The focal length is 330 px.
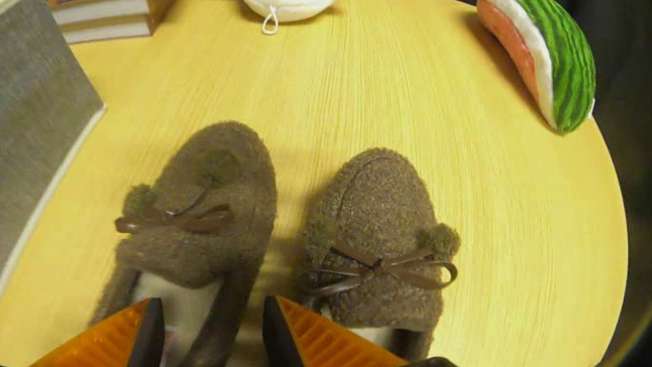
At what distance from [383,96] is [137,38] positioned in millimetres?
328

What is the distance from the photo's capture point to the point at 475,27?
481 mm

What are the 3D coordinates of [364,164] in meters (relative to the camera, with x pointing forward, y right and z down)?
(0.203, 0.024, -0.013)

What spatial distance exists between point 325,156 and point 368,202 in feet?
0.323

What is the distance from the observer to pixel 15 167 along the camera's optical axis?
16.6cm

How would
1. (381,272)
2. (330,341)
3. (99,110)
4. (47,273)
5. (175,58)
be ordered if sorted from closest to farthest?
1. (330,341)
2. (381,272)
3. (47,273)
4. (99,110)
5. (175,58)

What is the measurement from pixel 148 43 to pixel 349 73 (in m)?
0.259

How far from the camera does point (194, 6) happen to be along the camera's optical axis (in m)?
0.412

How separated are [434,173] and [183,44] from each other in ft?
1.090

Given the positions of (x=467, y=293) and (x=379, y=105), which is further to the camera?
(x=379, y=105)

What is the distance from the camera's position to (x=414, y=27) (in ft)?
1.414

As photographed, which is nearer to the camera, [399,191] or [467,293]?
[399,191]

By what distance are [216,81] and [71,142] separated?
0.541ft

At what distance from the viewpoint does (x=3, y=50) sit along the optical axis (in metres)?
0.120

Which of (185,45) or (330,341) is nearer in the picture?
(330,341)

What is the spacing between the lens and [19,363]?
127 mm

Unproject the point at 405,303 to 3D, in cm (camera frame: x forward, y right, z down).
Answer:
(14.2, 4.0, 6.2)

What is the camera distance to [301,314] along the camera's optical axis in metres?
0.129

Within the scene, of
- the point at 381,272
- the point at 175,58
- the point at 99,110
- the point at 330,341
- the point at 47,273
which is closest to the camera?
the point at 330,341

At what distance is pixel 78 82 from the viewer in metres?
0.218

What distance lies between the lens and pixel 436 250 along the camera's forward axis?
16.1 cm

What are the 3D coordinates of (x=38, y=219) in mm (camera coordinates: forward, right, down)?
(201, -237, 39)

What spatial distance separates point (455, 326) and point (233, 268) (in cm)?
16.7
